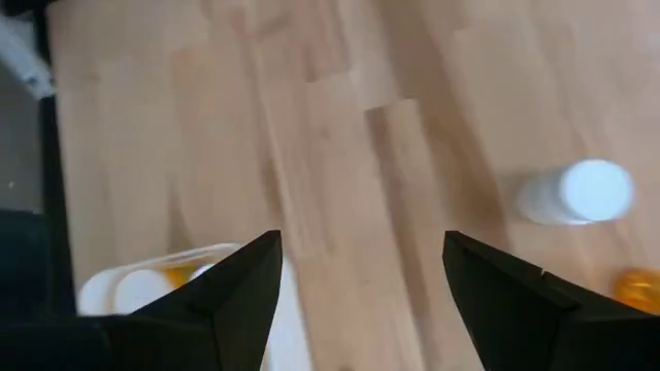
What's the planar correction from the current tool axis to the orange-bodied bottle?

20.1 centimetres right, 8.8 centimetres down

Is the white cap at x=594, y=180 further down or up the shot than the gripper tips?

up

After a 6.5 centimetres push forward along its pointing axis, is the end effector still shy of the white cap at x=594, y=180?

yes

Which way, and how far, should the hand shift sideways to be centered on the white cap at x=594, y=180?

13.8 centimetres right

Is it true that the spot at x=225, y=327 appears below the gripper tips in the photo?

yes

